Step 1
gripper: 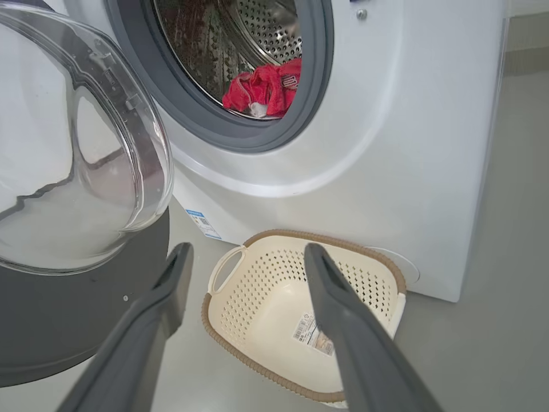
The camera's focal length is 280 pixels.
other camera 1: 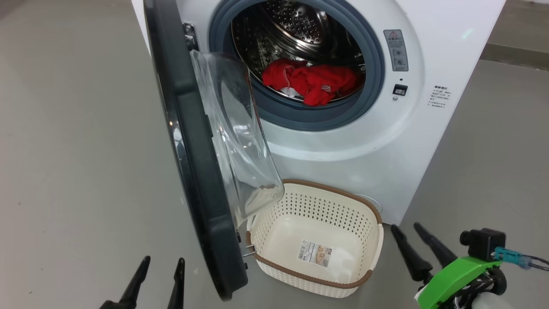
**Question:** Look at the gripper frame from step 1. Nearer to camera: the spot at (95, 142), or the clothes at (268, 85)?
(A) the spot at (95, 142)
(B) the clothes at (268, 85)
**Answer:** A

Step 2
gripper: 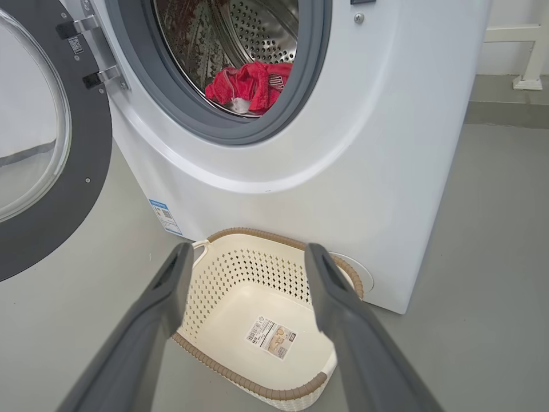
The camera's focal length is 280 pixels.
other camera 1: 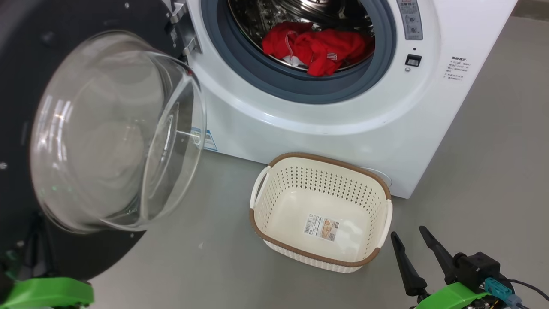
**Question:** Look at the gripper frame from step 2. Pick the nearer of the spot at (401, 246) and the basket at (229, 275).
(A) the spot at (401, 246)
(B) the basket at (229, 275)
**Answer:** A

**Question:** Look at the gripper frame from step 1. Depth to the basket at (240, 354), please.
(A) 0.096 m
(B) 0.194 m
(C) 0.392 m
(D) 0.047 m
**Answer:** C

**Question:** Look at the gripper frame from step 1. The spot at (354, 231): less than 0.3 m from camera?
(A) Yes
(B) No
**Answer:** B

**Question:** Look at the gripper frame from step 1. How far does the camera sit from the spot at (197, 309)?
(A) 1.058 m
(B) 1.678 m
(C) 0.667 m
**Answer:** C

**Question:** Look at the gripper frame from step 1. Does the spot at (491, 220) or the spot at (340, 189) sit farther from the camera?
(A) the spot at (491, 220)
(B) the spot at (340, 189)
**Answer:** A

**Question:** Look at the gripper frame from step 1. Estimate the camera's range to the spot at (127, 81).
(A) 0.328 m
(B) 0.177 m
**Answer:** A

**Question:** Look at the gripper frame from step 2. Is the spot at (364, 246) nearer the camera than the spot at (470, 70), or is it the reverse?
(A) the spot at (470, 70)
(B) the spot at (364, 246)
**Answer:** A

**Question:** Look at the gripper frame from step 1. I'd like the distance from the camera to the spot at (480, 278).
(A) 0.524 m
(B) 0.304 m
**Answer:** A

